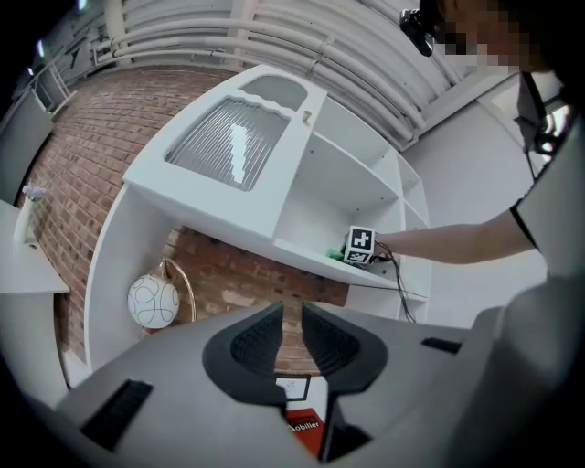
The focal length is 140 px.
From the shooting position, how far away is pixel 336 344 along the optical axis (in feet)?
0.22

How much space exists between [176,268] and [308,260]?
310 mm

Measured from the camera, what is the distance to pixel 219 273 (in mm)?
457

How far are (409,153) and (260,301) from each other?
1.85 m

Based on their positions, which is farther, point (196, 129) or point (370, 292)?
point (370, 292)

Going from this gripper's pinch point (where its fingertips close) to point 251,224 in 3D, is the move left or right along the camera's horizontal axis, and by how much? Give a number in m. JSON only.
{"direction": "left", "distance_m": 0.070}

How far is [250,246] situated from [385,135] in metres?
1.50

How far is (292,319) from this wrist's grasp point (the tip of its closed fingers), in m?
0.50

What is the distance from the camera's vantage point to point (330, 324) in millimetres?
74

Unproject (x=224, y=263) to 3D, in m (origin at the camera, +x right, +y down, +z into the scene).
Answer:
(-0.247, 0.110, 0.470)

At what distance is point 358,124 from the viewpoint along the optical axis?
0.50 m

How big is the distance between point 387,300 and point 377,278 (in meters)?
0.14

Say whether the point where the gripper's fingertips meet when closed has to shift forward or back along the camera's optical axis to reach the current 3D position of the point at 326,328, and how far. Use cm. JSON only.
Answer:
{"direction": "back", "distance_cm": 3.3}

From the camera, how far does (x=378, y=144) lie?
547mm

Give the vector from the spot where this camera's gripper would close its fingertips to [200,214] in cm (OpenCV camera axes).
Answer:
(-15.2, -8.4, 8.4)

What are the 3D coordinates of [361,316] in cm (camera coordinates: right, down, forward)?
(4.4, 5.3, 7.4)

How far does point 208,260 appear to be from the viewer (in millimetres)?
452

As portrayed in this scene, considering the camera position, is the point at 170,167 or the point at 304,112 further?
the point at 304,112

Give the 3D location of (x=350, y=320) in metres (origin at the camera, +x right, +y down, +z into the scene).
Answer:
(0.035, 0.052, 0.071)

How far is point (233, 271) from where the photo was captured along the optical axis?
1.563ft

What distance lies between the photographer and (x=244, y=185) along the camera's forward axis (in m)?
0.22

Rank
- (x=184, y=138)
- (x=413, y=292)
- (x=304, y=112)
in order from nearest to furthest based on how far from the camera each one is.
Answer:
(x=184, y=138) < (x=304, y=112) < (x=413, y=292)

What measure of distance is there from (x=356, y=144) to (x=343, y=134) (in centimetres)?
8.4

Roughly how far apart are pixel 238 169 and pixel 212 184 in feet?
0.18

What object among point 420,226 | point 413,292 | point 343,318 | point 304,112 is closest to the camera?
point 343,318

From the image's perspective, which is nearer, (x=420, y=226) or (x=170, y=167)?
(x=170, y=167)

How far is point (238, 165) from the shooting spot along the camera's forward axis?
0.23 meters
